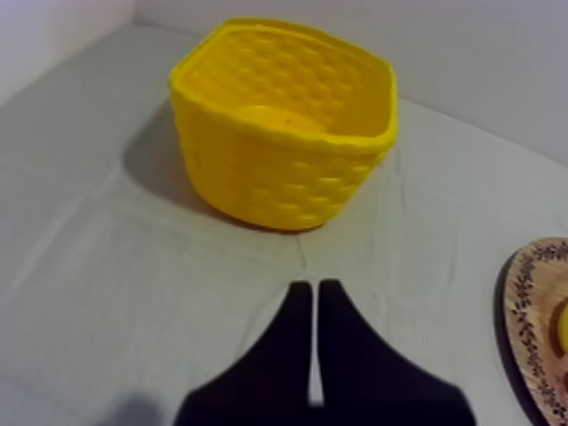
> Depth check: is the point at <112, 241> in front of the point at <414, 129> from the camera's point of view?
Yep.
> how far the wooden board at <520, 329> from the yellow basket at <269, 171>
Tell me briefly.
Best guess: 26.7 cm.
> Say the depth of the yellow basket at <269, 171>. Tell me briefly.
Its depth is about 32.9 cm.
> Which of the point at <372, 93> and the point at <278, 258> is at the greater distance from the camera? Tell me briefly.
The point at <372, 93>, I'd say.
> What's the distance to the wooden board at <520, 329> from the camera position? Tell me briefly.
It's roughly 35.0 cm from the lens.
> Estimate the camera's range to the point at <347, 188>. Tell me briefly.
The camera is 35.8 cm from the point at <347, 188>.
> Tell me the distance between the point at <278, 258> and the point at <414, 129>. Tell me briefly.
roughly 33.2 cm
